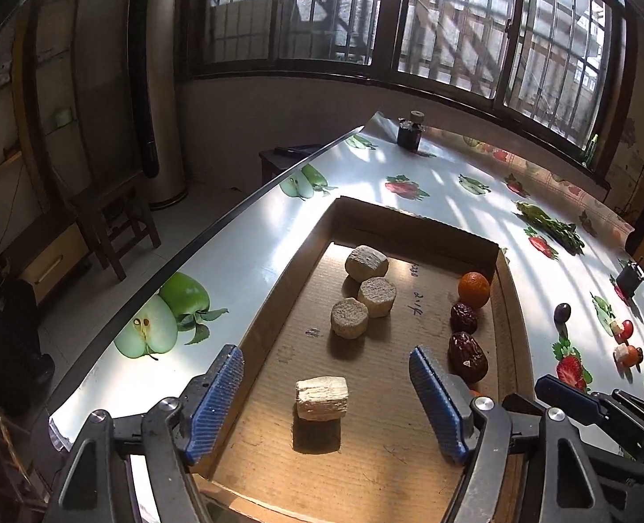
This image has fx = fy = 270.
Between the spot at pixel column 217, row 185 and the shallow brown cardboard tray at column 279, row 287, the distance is 1853 millimetres.
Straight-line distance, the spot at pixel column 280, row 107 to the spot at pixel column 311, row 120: 200 millimetres.
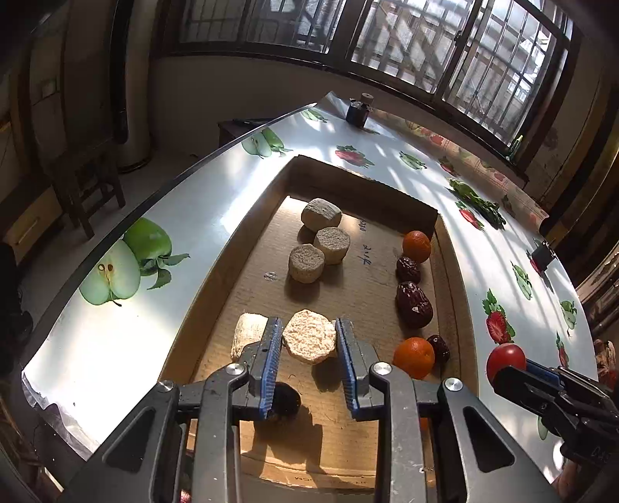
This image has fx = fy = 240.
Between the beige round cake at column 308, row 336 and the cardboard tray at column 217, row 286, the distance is 75 millimetres.
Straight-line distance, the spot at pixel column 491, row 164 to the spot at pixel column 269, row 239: 1465 millimetres.
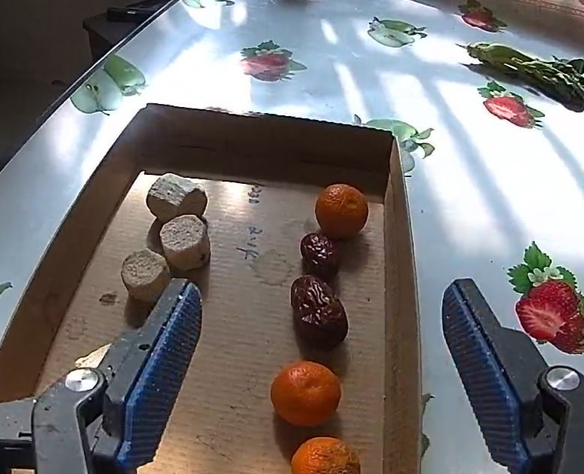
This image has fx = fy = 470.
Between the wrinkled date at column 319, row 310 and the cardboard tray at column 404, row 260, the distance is 61 millimetres.
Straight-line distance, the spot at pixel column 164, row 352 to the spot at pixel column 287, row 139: 264 millimetres.
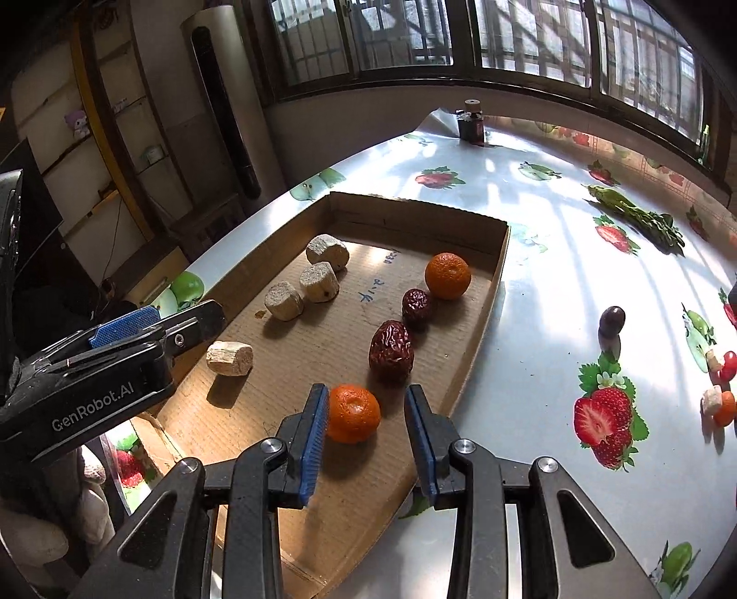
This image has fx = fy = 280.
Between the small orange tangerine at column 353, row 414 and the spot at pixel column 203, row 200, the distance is 1971 millimetres.
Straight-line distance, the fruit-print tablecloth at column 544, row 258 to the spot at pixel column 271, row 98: 2031 millimetres.
